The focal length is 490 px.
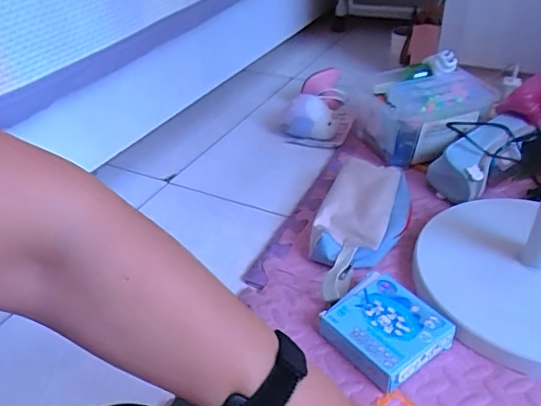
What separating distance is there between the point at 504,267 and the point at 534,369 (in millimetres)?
140

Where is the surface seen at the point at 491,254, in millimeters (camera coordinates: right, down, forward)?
(287, 67, 638)

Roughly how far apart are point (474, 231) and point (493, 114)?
250mm

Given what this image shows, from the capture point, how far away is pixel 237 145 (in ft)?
3.339

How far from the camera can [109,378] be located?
544 mm

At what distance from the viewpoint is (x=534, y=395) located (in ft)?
1.616

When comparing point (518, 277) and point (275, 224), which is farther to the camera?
point (275, 224)

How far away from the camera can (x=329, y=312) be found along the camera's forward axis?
1.810 feet

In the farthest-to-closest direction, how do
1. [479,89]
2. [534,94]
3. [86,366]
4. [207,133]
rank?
[207,133] → [479,89] → [534,94] → [86,366]

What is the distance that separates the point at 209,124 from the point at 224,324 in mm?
832

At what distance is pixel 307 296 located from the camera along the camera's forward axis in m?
0.621

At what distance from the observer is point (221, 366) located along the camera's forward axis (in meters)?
0.285

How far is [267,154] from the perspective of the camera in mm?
965

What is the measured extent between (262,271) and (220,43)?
0.691 metres

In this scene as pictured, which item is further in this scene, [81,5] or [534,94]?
[534,94]

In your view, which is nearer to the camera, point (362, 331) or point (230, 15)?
point (362, 331)

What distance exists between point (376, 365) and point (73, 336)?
31.9cm

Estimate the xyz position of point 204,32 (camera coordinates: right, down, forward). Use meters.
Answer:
(-0.143, -0.371, 1.067)

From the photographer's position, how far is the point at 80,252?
0.819 feet

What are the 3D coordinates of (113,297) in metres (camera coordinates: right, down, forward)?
(-0.083, 0.050, 0.259)

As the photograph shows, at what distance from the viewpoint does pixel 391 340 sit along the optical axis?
51.3 centimetres

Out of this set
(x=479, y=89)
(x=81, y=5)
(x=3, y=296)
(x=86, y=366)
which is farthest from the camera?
(x=479, y=89)

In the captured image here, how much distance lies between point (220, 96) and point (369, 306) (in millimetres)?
777
